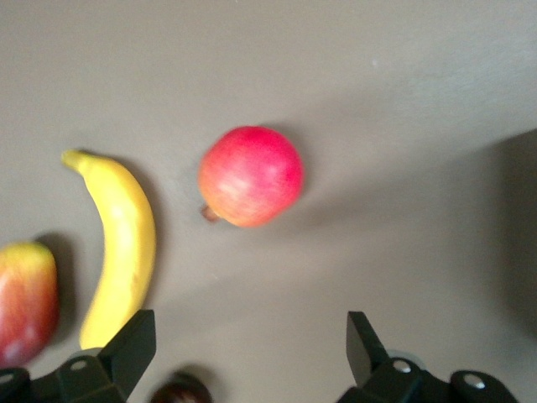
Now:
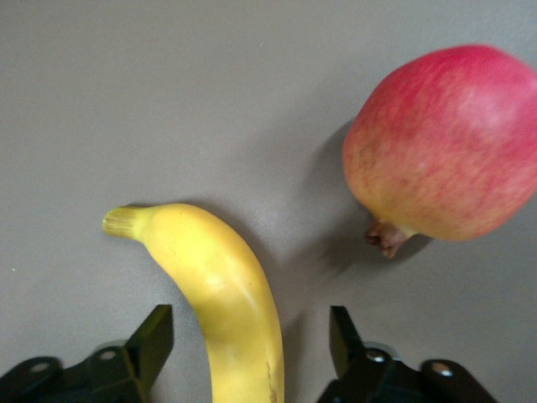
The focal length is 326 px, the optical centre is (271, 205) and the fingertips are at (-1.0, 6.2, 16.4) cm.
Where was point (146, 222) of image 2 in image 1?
[87, 165]
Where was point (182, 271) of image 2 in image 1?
[101, 201]
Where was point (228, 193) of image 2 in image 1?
[144, 159]
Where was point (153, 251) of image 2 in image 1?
[87, 183]
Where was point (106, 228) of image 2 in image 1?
[63, 161]
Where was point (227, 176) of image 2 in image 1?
[146, 149]
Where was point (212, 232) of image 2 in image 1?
[124, 186]
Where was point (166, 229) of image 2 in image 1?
[98, 174]
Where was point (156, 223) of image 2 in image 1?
[93, 168]
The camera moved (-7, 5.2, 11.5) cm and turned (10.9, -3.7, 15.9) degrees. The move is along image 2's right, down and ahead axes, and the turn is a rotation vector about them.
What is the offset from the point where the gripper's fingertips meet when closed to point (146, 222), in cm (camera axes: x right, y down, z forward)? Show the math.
Same point in image 1: (87, 165)
Lens distortion: small
Corrected for the turn = (87, 165) rotated by (-10.9, 3.7, -15.9) degrees = (117, 275)
Parallax in y = 275 - 222 = 53 px
Pixels from centre = 275 - 205 = 70 px
Depth = (focal length × move down - pixels from centre × move ahead) / parallax = (326 × 5.2 - 70 × 11.5) / 53 = (1695.2 - 805) / 53 = 890.2 / 53 = 16.8 cm
Right of the camera = (x - centre x) × depth / focal length = (146 - 271) × 16.8 / 326 = -6.4 cm
Down from the camera = (y - centre y) × depth / focal length = (222 - 205) × 16.8 / 326 = 0.9 cm
Offset = (right, down, depth) - fingertips = (-6.4, 0.9, 16.8) - (-1.0, 6.2, 16.4) = (-5.4, -5.3, 0.4) cm
Would closing now pinch that exact spot? no
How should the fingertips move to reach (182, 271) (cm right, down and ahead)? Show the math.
Same point in image 1: (101, 201)
Lens distortion: small
Corrected for the turn = (101, 201) rotated by (-10.9, 3.7, -15.9) degrees = (136, 306)
Parallax in x = 136 - 182 = -46 px
Pixels from centre = 136 - 271 = -135 px
Depth = (focal length × move right - pixels from centre × move ahead) / parallax = (326 × (-7) - (-135) × 11.5) / (-46) = (-2282 - (-1552.5)) / (-46) = -729.5 / (-46) = 15.9 cm
Right of the camera = (x - centre x) × depth / focal length = (182 - 271) × 15.9 / 326 = -4.3 cm
Down from the camera = (y - centre y) × depth / focal length = (271 - 205) × 15.9 / 326 = 3.2 cm
Offset = (right, down, depth) - fingertips = (-4.3, 3.2, 15.9) - (-1.0, 6.2, 16.4) = (-3.3, -3.0, -0.5) cm
Would closing now pinch that exact spot? no
